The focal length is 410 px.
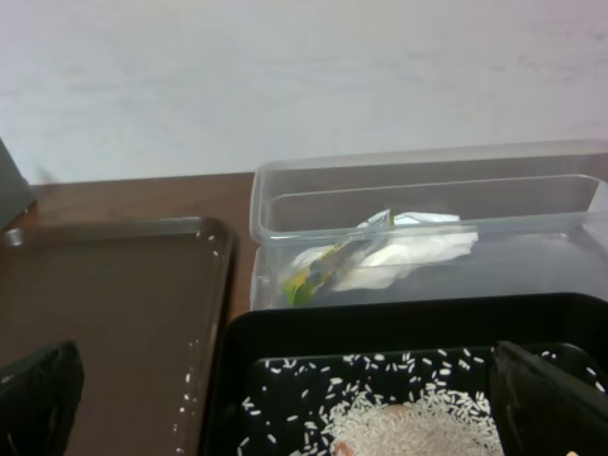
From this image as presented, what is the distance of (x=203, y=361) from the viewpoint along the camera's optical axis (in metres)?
0.304

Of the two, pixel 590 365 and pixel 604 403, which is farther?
pixel 590 365

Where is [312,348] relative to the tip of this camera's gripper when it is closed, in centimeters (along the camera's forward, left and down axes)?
(20.9, -1.2, 5.4)

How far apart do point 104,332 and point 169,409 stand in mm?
104

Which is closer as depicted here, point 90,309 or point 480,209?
point 90,309

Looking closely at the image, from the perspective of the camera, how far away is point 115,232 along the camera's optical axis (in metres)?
0.462

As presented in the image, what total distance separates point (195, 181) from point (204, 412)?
397mm

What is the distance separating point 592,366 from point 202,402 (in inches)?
10.46

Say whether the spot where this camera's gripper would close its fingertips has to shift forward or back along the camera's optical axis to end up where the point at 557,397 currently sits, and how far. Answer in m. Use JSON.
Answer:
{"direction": "back", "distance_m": 0.022}

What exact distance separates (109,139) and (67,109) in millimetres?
68

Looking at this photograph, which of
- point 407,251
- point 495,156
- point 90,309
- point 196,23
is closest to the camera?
point 407,251

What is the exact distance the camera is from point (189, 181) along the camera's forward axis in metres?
0.592

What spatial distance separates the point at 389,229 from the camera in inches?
10.75

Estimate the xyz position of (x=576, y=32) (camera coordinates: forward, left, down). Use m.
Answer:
(0.526, -0.337, -0.243)

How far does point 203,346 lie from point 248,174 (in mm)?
334

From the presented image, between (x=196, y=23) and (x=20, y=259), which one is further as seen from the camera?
(x=196, y=23)

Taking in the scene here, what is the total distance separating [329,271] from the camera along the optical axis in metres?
0.289

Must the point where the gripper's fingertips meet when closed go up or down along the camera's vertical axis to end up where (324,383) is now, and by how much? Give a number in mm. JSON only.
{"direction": "down", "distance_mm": 73}

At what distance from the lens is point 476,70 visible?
54.6 cm

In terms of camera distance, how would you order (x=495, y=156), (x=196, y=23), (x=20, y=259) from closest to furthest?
(x=495, y=156) < (x=20, y=259) < (x=196, y=23)

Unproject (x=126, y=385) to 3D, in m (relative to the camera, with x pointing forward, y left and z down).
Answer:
(0.288, 0.128, 0.114)

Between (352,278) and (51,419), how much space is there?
0.756ft

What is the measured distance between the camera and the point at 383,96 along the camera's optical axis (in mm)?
559

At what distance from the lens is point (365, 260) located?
286 millimetres

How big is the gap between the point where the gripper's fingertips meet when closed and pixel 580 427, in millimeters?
57

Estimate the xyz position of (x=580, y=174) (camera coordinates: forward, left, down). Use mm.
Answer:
(390, -253, -50)

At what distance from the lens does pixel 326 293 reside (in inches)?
11.82
